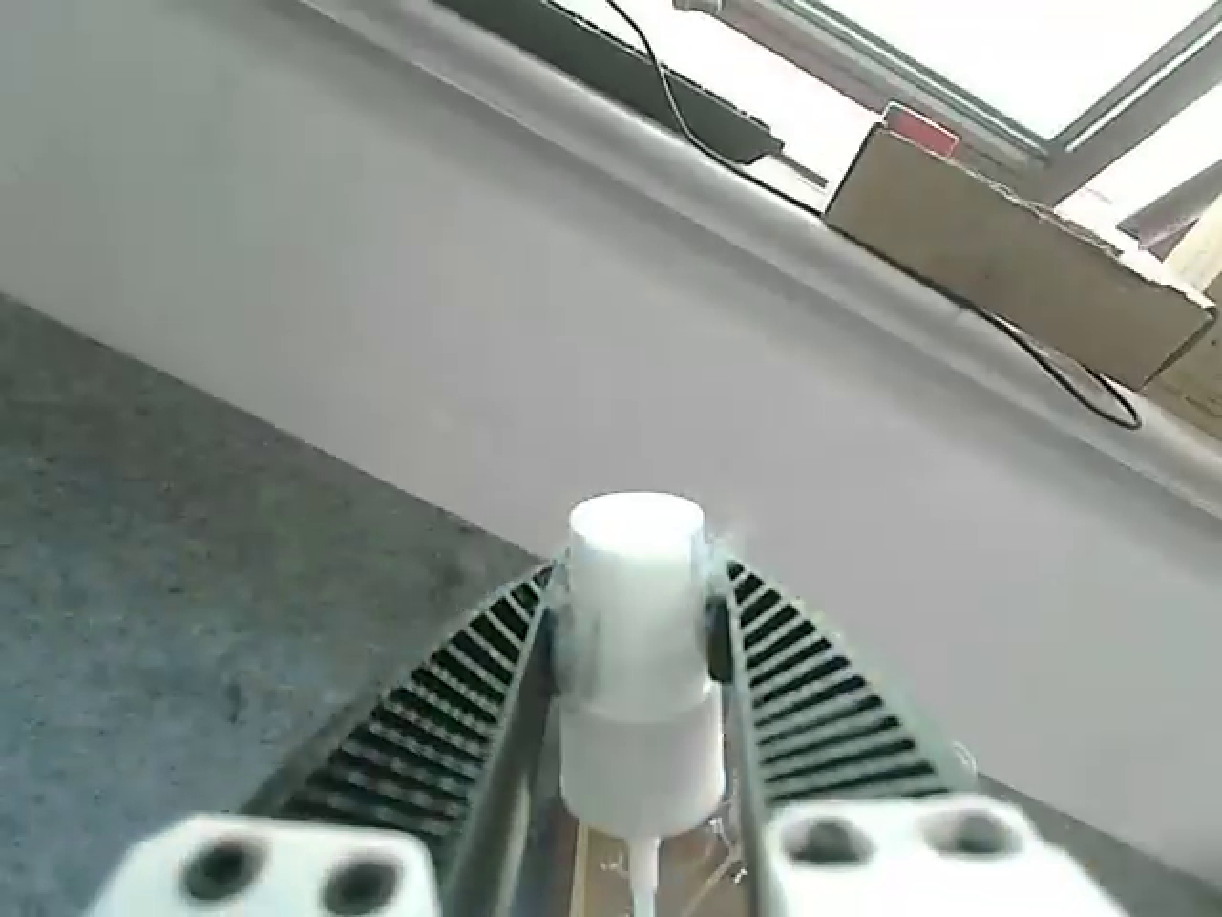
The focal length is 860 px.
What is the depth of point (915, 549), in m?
0.539
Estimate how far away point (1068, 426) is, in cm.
48.2
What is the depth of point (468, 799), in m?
0.087
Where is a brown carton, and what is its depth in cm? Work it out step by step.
Location: (1012, 249)
Opposite edges: (845, 172), (1183, 351)
Size in the image = sqrt((1183 - 845)**2 + (351 - 172)**2) = 382 px
Real size ~ 20.7 cm
Distance from the camera = focal length * real size / size in the image = 860 * 20.7 / 382 = 46.6 cm
